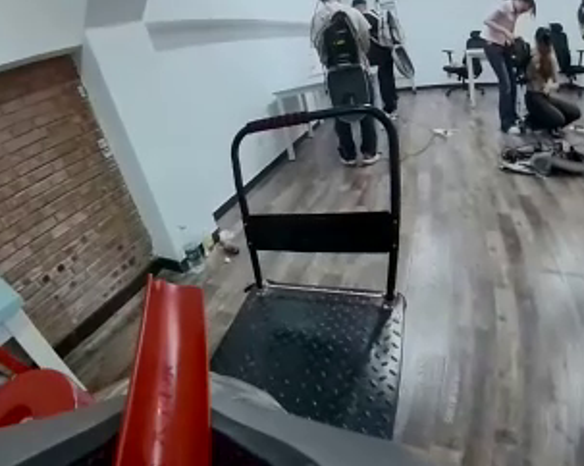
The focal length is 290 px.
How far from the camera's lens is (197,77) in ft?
6.399

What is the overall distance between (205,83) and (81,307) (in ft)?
5.980

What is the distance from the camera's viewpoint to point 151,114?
137.7cm

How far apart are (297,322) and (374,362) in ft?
0.964

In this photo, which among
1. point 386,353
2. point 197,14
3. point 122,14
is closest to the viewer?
point 386,353

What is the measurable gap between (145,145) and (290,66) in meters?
2.690

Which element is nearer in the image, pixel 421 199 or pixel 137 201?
pixel 137 201

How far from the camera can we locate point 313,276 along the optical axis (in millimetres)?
1505

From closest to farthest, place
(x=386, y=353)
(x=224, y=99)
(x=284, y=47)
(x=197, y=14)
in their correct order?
1. (x=386, y=353)
2. (x=197, y=14)
3. (x=224, y=99)
4. (x=284, y=47)

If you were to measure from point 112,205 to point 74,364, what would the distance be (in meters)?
0.898

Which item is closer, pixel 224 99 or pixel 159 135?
pixel 159 135

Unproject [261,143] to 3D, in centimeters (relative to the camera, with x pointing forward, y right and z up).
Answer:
(283.9, -26.7, 87.5)

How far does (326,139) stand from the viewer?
3.675m

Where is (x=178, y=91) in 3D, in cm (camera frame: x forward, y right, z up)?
(177.6, -70.1, 98.8)

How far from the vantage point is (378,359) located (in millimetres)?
872

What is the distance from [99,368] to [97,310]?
36.4cm

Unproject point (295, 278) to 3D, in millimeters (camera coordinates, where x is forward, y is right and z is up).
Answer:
(1508, 24, -227)

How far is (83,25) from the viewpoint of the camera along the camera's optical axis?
0.967 m

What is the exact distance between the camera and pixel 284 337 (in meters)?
0.976

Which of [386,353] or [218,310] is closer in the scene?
[386,353]

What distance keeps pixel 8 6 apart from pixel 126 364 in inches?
67.28

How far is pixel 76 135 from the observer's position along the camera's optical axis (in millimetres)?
1137

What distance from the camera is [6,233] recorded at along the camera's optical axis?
82.6 centimetres
